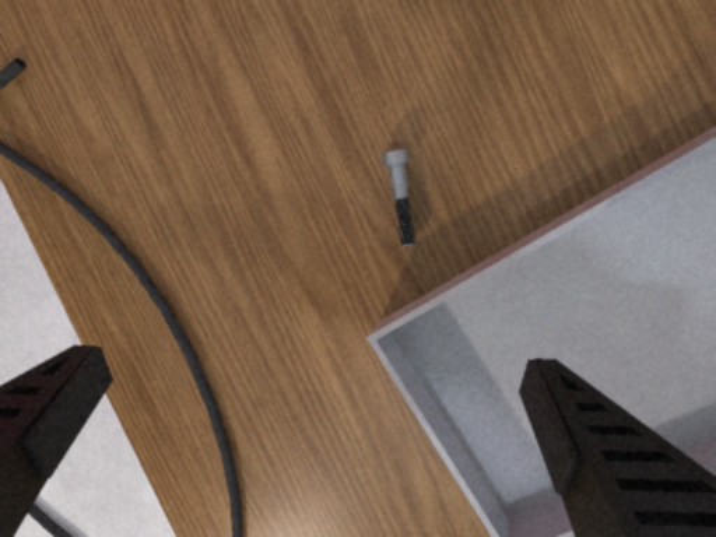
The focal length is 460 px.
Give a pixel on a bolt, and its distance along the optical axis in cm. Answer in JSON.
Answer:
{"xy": [400, 190], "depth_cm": 14.6}

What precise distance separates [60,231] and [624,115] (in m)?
0.215

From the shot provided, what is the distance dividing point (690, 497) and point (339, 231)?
0.384ft

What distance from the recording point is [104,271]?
19.1 cm

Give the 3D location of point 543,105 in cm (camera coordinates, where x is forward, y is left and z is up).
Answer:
(13.8, -5.6, 4.9)

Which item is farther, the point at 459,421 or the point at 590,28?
the point at 459,421

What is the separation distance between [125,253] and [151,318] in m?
0.028

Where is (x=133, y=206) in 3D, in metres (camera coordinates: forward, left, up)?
(0.182, 0.090, 0.025)

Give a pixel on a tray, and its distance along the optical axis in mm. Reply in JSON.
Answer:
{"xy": [581, 313], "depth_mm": 141}

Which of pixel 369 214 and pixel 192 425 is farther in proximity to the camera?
pixel 192 425

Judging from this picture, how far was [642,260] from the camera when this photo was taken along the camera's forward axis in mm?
135

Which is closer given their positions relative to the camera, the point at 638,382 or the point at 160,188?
the point at 638,382

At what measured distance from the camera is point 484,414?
0.507 ft

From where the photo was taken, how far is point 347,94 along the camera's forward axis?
0.153 meters

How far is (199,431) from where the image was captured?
0.626 ft

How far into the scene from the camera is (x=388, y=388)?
0.165 metres

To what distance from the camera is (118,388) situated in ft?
0.652

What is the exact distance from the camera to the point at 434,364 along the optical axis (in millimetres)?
156

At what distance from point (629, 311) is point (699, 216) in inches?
1.28
